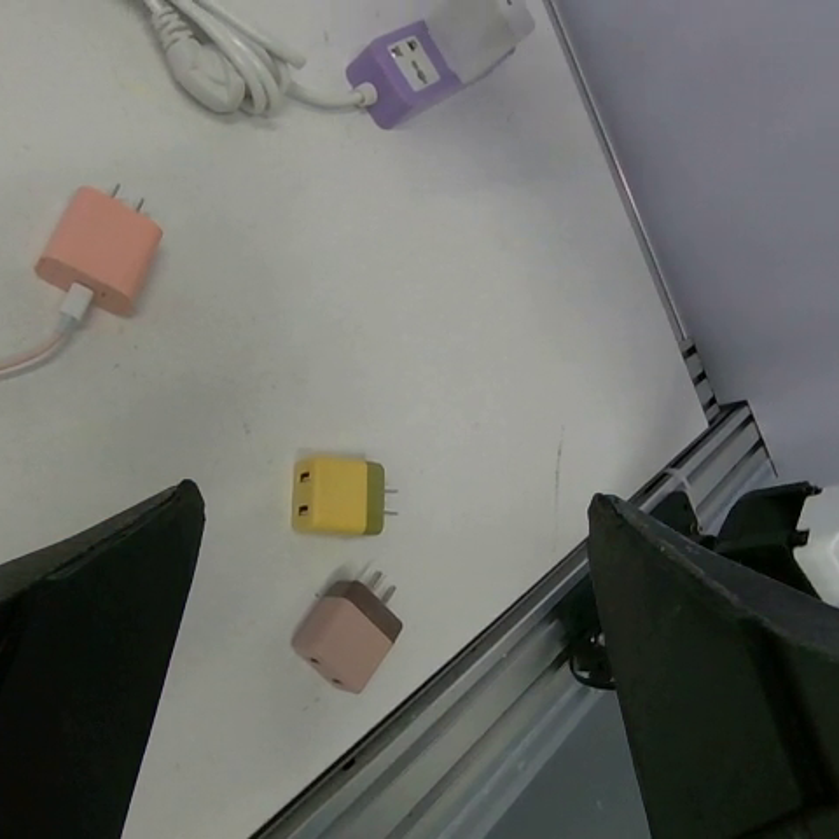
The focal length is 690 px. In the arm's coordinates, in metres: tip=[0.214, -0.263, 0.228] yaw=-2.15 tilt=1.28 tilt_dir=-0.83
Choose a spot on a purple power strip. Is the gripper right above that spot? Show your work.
Purple power strip: at (406, 65)
Where the gripper would land: (103, 571)
Gap right in the image: about 0.130 m
Gap up in the image: about 0.342 m
Image right, in the arm's axes = (cos(yaw), sin(yaw)) = (cos(-2.15), sin(-2.15)) = (-0.547, -0.837)
Image up, in the arm's axes = (-sin(yaw), cos(yaw)) = (0.837, -0.547)
Move = gap right * image right + gap up * image up = 0.130 * (-0.547, -0.837) + 0.342 * (0.837, -0.547) = (0.215, -0.296) m
Target = tip + move = (0.214, -0.263) + (0.215, -0.296) = (0.429, -0.559) m
Distance to move = sqrt(0.215^2 + (-0.296)^2) = 0.366 m
Lined up (within 0.02 m)? 0.366 >= 0.02, so no
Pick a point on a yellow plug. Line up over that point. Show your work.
Yellow plug: at (339, 490)
Where the gripper would land: (103, 571)
Gap right in the image: about 0.107 m
Gap up in the image: about 0.050 m
Image right, in the arm's axes = (cos(yaw), sin(yaw)) = (cos(-2.15), sin(-2.15)) = (-0.547, -0.837)
Image up, in the arm's axes = (-sin(yaw), cos(yaw)) = (0.837, -0.547)
Move = gap right * image right + gap up * image up = 0.107 * (-0.547, -0.837) + 0.050 * (0.837, -0.547) = (-0.017, -0.117) m
Target = tip + move = (0.214, -0.263) + (-0.017, -0.117) = (0.197, -0.380) m
Distance to move = sqrt((-0.017)^2 + (-0.117)^2) = 0.118 m
Lined up before moving (within 0.02 m)? 0.118 >= 0.02, so no
